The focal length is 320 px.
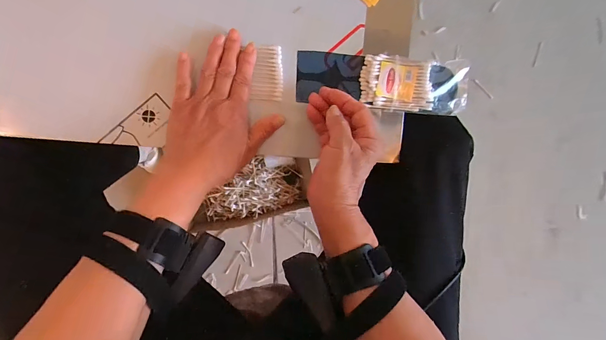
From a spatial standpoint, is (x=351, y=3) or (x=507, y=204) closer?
(x=351, y=3)

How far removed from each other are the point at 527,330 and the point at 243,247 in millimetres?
995

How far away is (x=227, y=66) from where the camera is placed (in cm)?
34.4

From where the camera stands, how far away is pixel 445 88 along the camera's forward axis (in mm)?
381

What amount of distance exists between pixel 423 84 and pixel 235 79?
0.217 m

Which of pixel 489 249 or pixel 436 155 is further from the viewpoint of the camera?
pixel 489 249

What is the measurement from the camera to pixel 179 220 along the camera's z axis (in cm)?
29.1

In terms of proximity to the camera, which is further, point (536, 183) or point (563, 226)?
point (536, 183)

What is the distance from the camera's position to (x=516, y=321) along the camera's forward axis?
3.596ft

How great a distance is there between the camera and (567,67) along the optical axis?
98.4cm

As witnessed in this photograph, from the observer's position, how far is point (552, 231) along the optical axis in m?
0.925

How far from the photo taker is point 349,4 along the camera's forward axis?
1.223ft

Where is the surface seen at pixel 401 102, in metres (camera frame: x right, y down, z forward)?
(0.116, -0.079, 0.377)

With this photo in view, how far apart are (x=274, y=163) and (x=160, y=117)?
0.446m

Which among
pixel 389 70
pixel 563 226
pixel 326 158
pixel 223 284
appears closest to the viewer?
pixel 326 158

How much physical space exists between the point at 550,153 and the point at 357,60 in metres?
0.962

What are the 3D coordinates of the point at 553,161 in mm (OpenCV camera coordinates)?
(784, -27, 999)

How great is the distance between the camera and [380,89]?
370 millimetres

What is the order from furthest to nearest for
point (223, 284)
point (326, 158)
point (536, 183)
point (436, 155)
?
1. point (536, 183)
2. point (223, 284)
3. point (436, 155)
4. point (326, 158)

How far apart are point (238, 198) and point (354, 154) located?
0.520 metres

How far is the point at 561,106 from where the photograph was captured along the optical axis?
0.985 metres

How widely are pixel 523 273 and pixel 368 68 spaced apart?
38.51 inches

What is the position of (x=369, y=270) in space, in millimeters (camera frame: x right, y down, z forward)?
(59, 89, 284)
